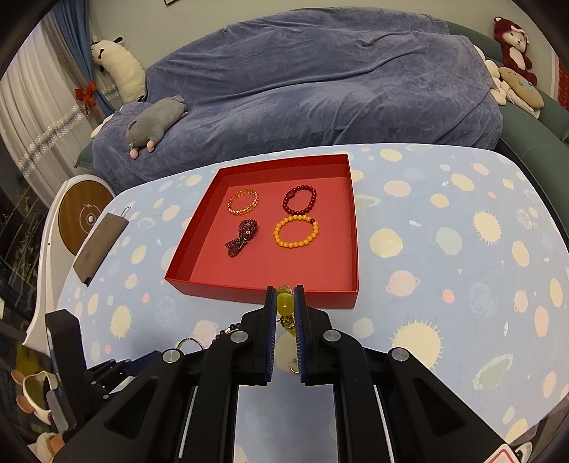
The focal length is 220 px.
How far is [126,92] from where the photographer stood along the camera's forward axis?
3.749 ft

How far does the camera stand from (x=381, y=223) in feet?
0.992

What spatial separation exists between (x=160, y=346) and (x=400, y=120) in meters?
1.014

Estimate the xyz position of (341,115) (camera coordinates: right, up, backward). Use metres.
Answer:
(0.219, 0.484, -0.747)

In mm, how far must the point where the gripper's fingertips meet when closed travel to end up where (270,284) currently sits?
158

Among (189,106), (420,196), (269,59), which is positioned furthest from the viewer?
(189,106)

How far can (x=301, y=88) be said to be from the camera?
883mm

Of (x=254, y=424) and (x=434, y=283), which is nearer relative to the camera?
(x=254, y=424)

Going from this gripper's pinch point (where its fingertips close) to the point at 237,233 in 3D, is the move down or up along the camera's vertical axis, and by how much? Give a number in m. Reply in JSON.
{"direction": "up", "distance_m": 0.047}

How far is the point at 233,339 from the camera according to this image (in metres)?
0.073

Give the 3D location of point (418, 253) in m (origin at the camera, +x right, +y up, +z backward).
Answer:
(0.179, -0.018, -0.260)

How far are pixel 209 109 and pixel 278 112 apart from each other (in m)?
0.536

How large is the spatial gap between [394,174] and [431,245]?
0.160m

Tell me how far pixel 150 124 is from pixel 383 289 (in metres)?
1.235

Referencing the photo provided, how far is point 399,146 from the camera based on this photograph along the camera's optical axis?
1.340ft

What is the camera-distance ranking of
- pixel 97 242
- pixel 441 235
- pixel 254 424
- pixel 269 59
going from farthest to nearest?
1. pixel 269 59
2. pixel 97 242
3. pixel 441 235
4. pixel 254 424

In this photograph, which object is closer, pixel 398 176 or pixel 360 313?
pixel 360 313

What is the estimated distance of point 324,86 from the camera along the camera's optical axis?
0.858m

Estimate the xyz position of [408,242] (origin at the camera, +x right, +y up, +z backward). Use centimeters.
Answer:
(17.1, -0.4, -27.3)

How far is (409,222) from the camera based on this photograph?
0.958 feet

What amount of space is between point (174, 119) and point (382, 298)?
1.324m

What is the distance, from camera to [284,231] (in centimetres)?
33.2

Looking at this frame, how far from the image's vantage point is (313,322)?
8.6 centimetres

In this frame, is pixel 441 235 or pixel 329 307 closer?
pixel 329 307

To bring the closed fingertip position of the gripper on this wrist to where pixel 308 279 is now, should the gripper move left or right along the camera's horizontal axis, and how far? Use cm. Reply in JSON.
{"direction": "right", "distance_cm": 2.8}

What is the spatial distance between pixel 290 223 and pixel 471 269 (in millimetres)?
284

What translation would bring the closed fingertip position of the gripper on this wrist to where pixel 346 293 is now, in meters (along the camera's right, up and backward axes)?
(0.057, -0.016, -0.075)
